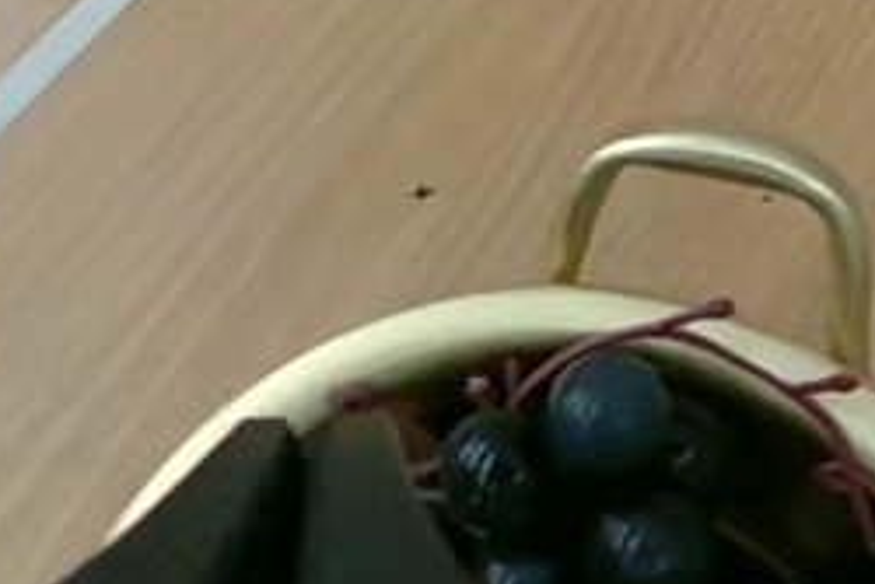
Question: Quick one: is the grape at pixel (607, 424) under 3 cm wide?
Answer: yes

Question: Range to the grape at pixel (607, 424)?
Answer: Close to 0.213 m.

